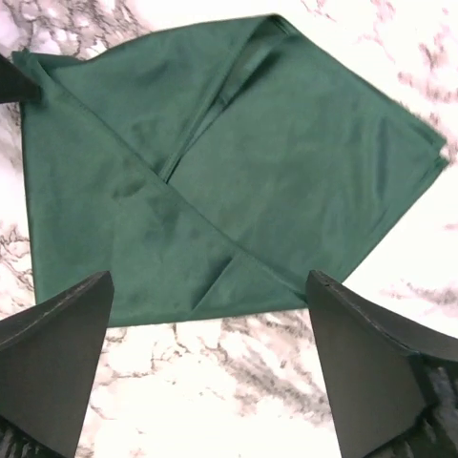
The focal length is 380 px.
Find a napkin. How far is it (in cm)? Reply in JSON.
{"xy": [229, 172], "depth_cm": 30.3}
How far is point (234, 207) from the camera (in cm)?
30.2
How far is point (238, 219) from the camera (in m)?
0.301
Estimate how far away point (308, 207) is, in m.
0.297
